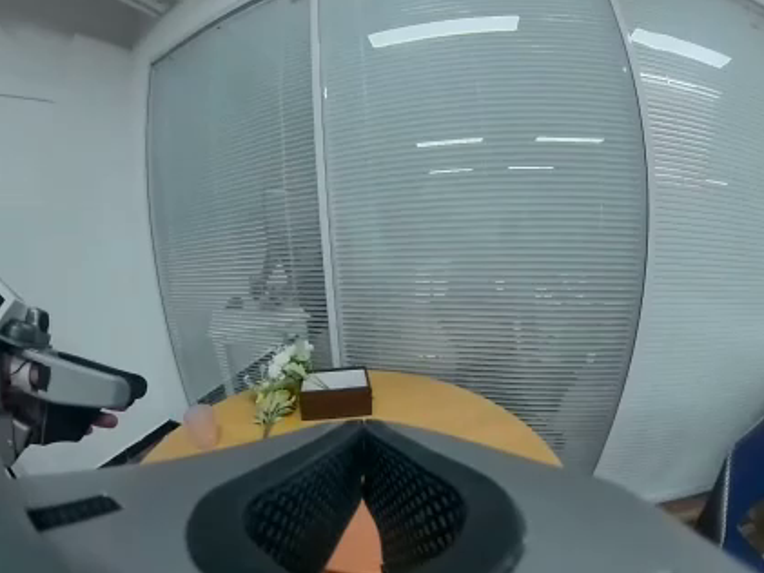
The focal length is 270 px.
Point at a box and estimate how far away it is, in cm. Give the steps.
Location: (338, 392)
Edge pixels: (300, 396), (371, 391)
Size in pixels = √((371 - 300)² + (396 - 391)²) = 71 px
Actual size ≈ 19.5 cm
Depth = focal length × actual size / size in pixels = 270 × 19.5 / 71 = 74.2 cm
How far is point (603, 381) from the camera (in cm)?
79.8
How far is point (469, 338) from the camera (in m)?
0.92
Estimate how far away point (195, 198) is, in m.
1.14
